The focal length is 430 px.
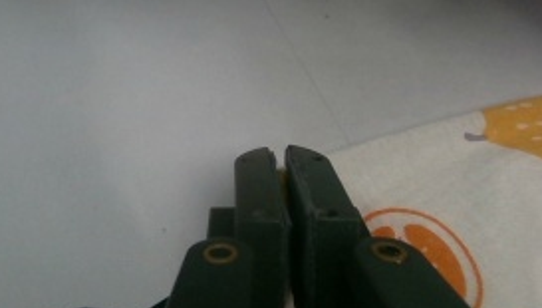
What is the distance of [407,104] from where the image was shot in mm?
133

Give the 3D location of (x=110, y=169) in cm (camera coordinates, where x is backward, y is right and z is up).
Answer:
(-11.4, -4.4, -0.4)

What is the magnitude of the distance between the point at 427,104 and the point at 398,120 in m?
0.01

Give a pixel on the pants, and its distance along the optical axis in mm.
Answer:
(513, 197), 125 mm

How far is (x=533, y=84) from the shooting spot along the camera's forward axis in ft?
0.46

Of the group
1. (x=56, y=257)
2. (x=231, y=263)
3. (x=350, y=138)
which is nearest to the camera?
(x=231, y=263)

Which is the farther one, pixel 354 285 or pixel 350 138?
pixel 350 138

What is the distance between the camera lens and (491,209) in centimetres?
12.3

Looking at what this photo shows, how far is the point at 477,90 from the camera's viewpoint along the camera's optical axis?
0.14 meters

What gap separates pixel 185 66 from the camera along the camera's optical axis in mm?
129

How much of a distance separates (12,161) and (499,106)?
142 millimetres

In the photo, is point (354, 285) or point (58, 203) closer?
point (354, 285)

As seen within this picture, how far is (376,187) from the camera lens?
12.1cm

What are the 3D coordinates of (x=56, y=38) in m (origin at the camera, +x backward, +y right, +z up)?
(-0.127, -0.066, 0.035)

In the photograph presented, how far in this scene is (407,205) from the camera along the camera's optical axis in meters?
0.12

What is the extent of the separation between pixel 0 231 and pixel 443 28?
14.5 centimetres

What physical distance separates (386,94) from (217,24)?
56 millimetres

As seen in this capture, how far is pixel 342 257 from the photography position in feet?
0.26
